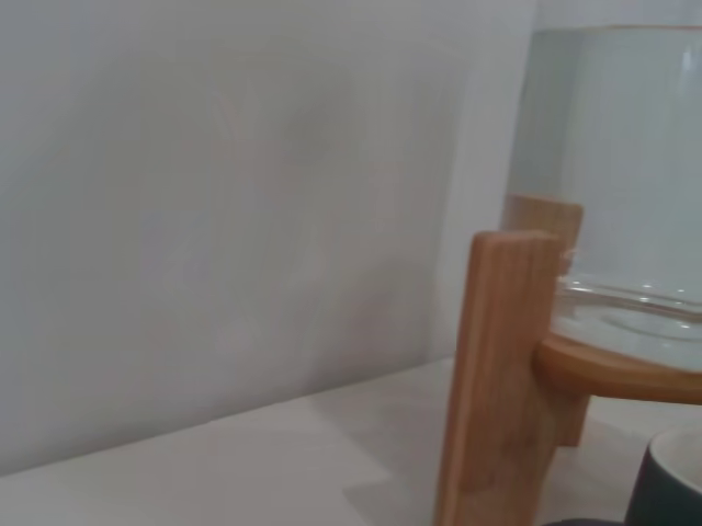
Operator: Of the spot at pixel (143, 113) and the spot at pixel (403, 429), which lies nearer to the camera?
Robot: the spot at pixel (143, 113)
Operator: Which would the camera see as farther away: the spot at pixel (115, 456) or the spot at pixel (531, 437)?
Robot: the spot at pixel (115, 456)
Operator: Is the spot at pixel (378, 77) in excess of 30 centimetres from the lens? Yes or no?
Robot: yes
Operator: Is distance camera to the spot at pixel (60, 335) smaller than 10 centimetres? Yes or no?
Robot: no
